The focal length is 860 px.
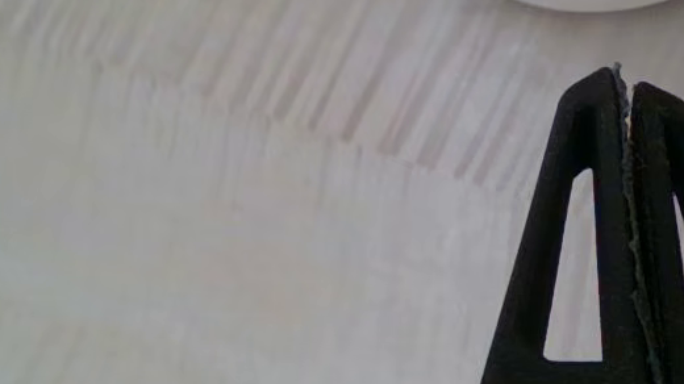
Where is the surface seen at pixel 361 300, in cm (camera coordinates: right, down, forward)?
(1.1, 5.1, 41.5)

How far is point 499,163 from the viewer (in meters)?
0.39

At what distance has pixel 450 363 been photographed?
1.286ft

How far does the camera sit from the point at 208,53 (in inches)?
18.50

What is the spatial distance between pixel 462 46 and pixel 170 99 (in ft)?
0.53

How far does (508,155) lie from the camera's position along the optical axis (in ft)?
1.28

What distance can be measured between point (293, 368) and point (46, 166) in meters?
0.18

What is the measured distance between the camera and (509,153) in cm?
39.0

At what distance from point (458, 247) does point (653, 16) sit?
5.48 inches

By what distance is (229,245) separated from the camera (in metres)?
0.45

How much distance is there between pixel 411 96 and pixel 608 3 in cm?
11.0

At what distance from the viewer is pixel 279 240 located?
17.26 inches

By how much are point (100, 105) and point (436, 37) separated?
19.1 centimetres

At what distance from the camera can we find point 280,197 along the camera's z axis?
1.446 feet

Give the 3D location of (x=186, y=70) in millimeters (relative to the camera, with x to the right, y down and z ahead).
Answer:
(-78, -64, 475)

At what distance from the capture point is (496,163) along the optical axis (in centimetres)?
39.2

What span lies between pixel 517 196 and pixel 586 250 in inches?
1.70

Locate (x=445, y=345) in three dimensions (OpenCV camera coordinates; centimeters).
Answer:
(4.8, 7.0, 39.4)
